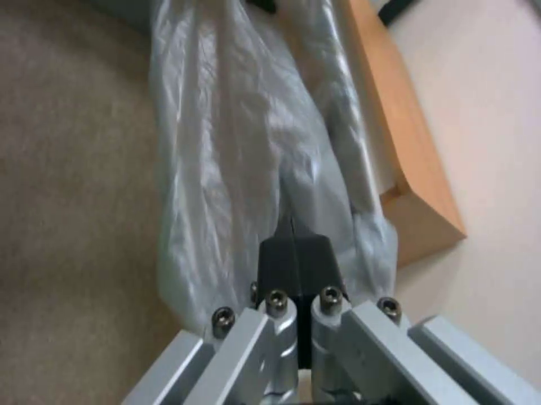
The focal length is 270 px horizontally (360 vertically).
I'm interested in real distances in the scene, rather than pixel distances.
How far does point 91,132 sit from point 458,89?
2.666 ft

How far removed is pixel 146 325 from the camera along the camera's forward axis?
52.3 centimetres

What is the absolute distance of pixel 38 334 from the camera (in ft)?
1.38

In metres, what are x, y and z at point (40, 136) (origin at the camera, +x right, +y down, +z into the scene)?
(-0.430, -0.095, 0.501)

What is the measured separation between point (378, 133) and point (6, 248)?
1.922ft

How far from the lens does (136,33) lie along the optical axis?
2.339ft

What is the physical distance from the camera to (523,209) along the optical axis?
512 mm

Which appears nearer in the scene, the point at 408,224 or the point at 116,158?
the point at 408,224

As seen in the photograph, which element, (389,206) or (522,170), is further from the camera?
(522,170)

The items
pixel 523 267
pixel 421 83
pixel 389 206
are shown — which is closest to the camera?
pixel 389 206

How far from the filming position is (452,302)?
0.58 meters

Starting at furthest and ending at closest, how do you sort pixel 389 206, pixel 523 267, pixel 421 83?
1. pixel 421 83
2. pixel 523 267
3. pixel 389 206

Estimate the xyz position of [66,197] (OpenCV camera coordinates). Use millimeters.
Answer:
(-380, -9, 499)

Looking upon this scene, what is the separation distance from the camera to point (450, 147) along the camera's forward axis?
62.0 centimetres

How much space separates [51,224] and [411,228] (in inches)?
24.84

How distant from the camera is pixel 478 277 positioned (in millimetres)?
550

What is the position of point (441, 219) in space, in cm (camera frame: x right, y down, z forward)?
(29.4, 1.9, 46.9)

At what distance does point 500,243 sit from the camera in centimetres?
53.1

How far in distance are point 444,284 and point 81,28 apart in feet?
3.02

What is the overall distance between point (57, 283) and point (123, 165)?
216 mm

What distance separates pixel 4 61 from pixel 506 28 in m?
0.99

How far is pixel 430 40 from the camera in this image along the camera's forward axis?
2.257 ft
